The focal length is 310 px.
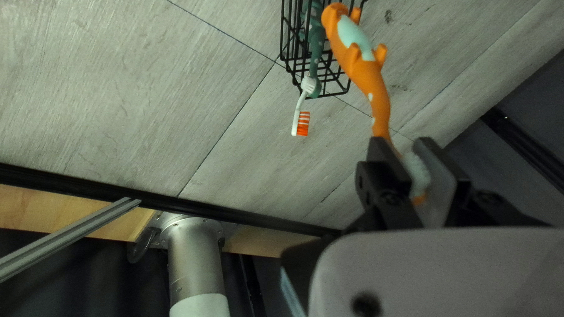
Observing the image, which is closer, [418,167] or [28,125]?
[418,167]

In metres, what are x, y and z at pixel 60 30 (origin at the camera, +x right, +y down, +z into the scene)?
(-0.230, -0.133, 0.335)

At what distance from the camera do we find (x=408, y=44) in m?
0.472

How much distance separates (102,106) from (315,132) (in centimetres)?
32.6

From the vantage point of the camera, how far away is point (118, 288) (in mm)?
826

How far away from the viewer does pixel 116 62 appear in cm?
37.4

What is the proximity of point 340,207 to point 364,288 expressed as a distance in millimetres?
706

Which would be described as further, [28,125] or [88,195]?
[88,195]

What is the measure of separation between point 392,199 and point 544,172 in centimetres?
71.0

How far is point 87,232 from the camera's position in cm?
44.8

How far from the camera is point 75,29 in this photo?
1.109 ft

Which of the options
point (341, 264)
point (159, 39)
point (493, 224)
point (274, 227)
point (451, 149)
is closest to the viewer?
point (341, 264)

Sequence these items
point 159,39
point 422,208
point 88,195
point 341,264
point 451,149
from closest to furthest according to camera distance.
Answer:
point 341,264
point 422,208
point 159,39
point 88,195
point 451,149

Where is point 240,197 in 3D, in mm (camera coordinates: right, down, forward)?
(-73, 82, 623)

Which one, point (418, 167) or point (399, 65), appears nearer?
point (418, 167)

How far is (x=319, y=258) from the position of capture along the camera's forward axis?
82mm

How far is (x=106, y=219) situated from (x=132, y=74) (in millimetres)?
223

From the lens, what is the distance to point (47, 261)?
78.4 centimetres

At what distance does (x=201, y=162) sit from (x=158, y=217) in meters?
0.153

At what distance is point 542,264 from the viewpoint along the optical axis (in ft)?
0.244

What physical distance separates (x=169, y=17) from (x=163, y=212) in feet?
1.182

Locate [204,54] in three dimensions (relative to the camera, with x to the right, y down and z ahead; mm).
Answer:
(-92, -127, 397)

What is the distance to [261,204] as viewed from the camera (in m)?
0.660
